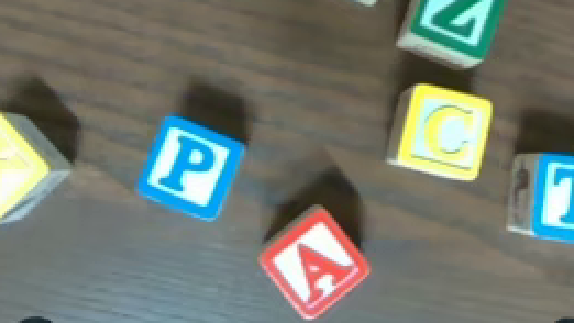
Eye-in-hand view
(1) If the photo were mistakenly rotated 180 degrees and then flipped left-to-right, which side of centre would the yellow cube at pixel (443, 117) be on, left or right?
Solution: Right.
(2) Rotating the image by a half turn, which half holds the yellow cube at pixel (443, 117), left or right?
Solution: Left.
